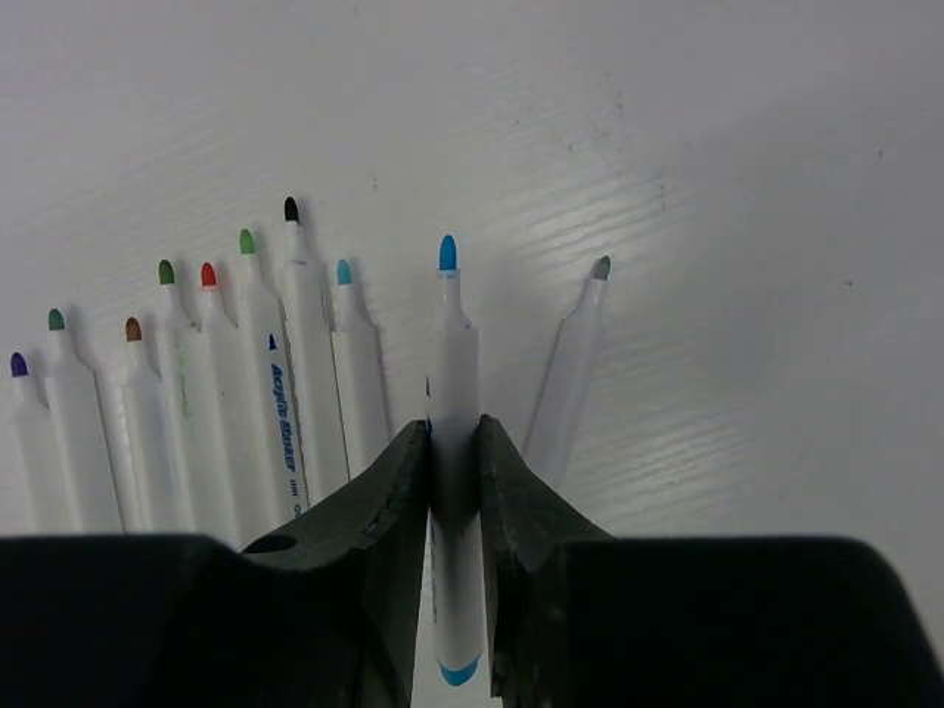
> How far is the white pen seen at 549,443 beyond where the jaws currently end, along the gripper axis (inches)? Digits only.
0.5
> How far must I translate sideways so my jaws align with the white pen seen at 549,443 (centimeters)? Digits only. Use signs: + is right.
2.8
